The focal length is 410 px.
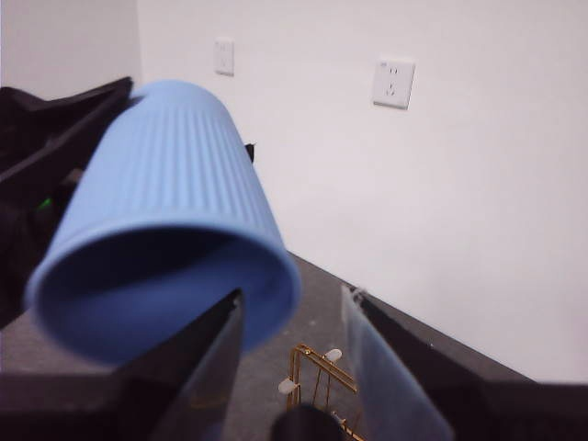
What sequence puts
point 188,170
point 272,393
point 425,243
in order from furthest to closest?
point 425,243, point 272,393, point 188,170

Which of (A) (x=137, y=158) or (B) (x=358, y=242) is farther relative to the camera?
(B) (x=358, y=242)

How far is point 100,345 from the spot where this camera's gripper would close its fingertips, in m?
0.066

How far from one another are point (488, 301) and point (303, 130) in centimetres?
56.1

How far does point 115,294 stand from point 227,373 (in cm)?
6.7

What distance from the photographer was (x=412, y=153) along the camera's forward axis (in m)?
0.844

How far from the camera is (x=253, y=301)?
157 millimetres

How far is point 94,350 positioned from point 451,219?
79.8cm

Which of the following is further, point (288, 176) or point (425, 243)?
point (288, 176)

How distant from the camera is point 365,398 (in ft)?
0.363

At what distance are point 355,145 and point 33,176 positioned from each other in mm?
807

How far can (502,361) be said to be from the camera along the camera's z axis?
844mm

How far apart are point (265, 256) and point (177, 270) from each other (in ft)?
0.136

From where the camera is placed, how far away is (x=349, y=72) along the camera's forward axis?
0.880 metres

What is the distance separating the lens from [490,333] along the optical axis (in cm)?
84.7

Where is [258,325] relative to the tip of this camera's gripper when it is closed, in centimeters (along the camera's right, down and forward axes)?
(-1.6, 0.9, 2.5)

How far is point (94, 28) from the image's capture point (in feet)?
3.762

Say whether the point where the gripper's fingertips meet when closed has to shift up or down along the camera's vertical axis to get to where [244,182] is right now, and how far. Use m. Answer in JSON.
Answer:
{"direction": "up", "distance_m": 0.042}

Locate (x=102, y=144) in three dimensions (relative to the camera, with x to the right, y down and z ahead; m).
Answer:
(-0.078, -0.029, 0.164)

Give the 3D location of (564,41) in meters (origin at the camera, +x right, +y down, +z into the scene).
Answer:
(0.396, -0.267, 0.623)

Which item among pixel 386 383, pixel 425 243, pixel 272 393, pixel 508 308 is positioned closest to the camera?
pixel 386 383

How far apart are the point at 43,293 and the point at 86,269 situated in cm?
3.1

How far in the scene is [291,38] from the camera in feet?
3.122

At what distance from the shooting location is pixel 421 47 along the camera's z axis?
766 millimetres

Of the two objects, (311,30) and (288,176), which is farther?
(288,176)

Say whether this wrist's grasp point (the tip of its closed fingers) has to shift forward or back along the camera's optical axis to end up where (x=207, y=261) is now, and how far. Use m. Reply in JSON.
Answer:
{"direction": "forward", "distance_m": 0.054}

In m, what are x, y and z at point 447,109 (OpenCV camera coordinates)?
(0.271, -0.203, 0.769)
